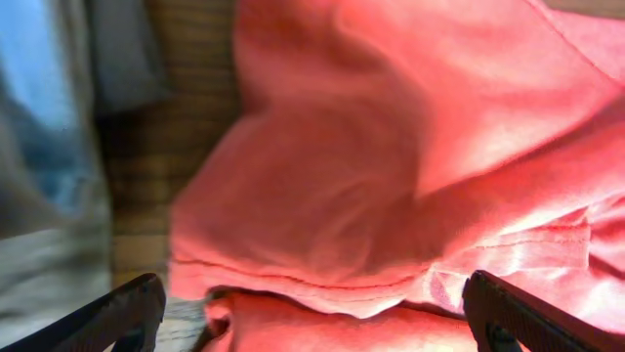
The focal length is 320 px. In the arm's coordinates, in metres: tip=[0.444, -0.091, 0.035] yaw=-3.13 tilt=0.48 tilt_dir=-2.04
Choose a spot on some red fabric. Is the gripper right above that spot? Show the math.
Red fabric: pixel (415, 165)
Going straight down, the gripper lands at: (295, 261)
Gap right in the image ≈ 0.053 m
Gap up in the image ≈ 0.036 m
Image right, in the arm's axes = (cos(yaw), sin(yaw)) = (cos(-3.13), sin(-3.13)) = (-1.000, -0.012)
Image up, in the arm's axes = (-sin(yaw), cos(yaw)) = (0.012, -1.000)
Move = gap right × image right + gap up × image up = 0.053 × (-1.000, -0.012) + 0.036 × (0.012, -1.000) = (-0.053, -0.037) m
Target = tip + move = (0.444, -0.091) + (-0.053, -0.037) = (0.391, -0.128) m
Length of the move = √((-0.053)² + (-0.037)²) = 0.065 m
Lined up (within 0.02 m)? 0.065 ≥ 0.02, so no
